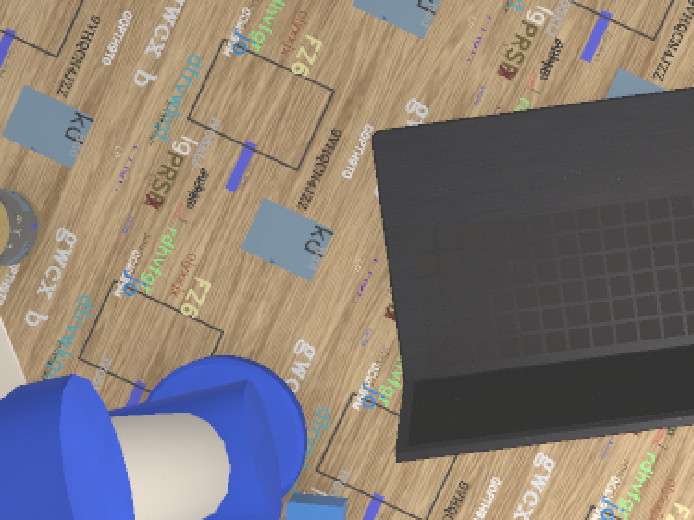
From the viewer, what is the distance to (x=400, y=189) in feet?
4.274

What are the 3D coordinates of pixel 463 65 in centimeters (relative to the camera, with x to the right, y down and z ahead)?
(9.4, -15.7, 130.8)

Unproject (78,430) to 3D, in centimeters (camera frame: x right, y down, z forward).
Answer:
(-11.7, 7.5, 71.3)

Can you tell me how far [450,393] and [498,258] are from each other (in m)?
0.122

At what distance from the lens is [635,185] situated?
1285mm

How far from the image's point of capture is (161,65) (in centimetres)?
133.0

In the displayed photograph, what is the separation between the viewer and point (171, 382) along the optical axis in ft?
4.264

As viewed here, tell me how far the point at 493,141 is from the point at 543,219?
2.91 inches

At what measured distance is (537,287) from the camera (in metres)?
1.294

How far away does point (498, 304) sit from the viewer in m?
1.296

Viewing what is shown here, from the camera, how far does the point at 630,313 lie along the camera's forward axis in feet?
4.222

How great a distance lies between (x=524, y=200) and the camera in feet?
4.245

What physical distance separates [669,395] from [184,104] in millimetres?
462

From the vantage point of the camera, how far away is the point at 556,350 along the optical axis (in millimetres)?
1293

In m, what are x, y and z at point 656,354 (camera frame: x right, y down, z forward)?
(0.245, 0.075, 1.269)
